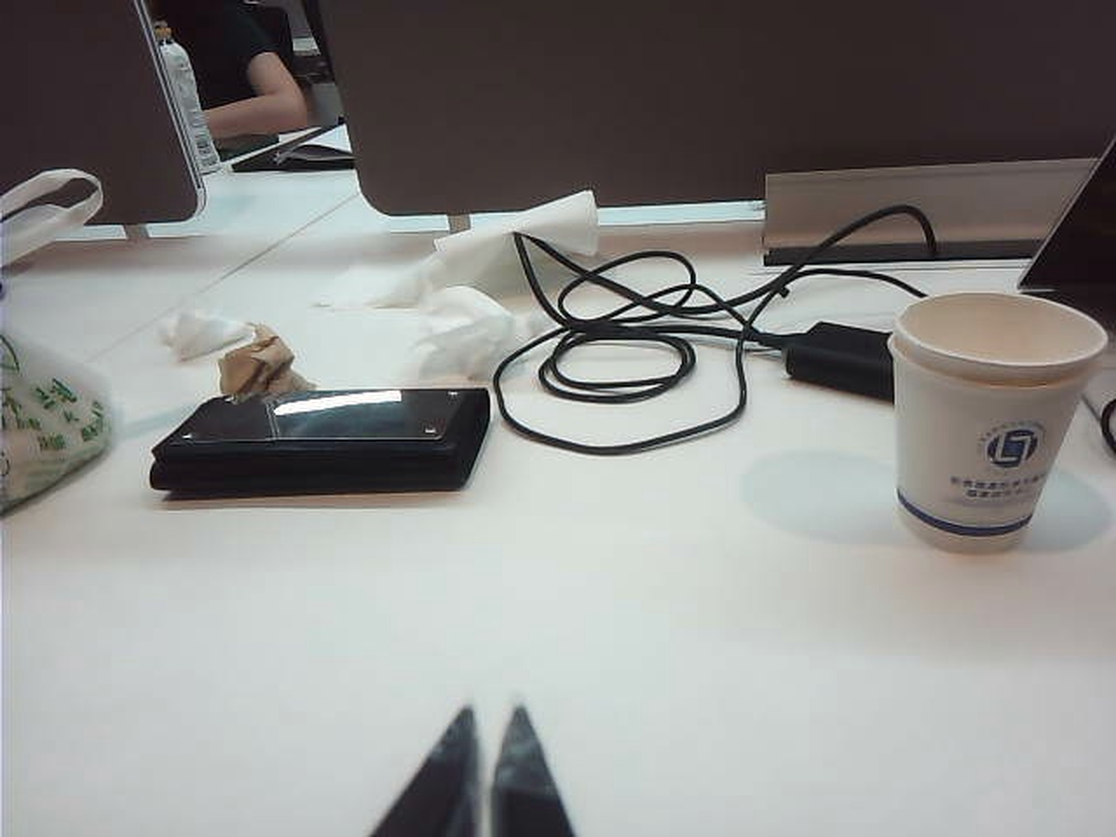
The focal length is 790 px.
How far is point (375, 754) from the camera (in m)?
0.281
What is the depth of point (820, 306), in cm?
59.3
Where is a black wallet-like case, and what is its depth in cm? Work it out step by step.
Location: (323, 442)
Opposite edges: (155, 447), (486, 438)
Apparent size = sqrt((486 - 155)**2 + (447 - 438)**2) = 331 px
Real size ~ 18.1 cm
Depth = focal length * real size / apparent size = 790 * 18.1 / 331 = 43.2 cm
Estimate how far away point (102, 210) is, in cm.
92.1
